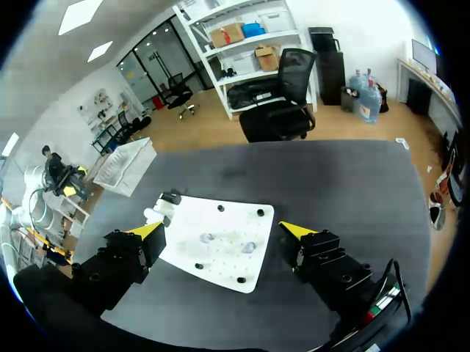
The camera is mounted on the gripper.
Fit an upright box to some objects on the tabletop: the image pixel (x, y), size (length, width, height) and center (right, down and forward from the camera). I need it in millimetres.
- white perforated board: [222, 243]; [283, 159, 17]; [-79, 115, 286] mm

